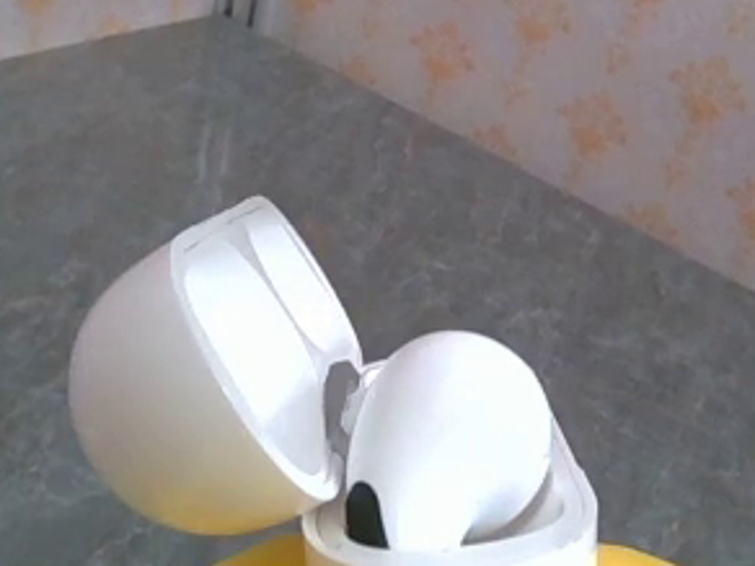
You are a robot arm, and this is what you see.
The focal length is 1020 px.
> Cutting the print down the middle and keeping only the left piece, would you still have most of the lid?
yes
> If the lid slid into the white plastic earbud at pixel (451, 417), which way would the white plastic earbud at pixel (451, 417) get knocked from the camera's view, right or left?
right
